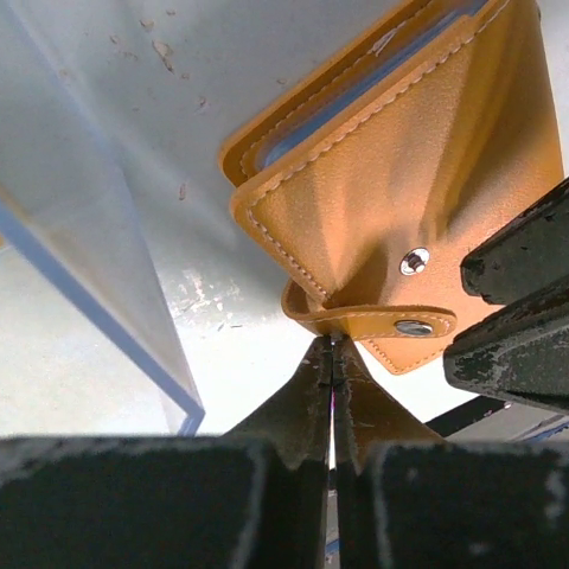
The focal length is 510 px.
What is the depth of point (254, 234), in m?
0.10
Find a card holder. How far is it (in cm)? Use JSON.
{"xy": [385, 166], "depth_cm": 11.0}
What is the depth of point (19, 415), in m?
0.13
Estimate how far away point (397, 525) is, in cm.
3.1
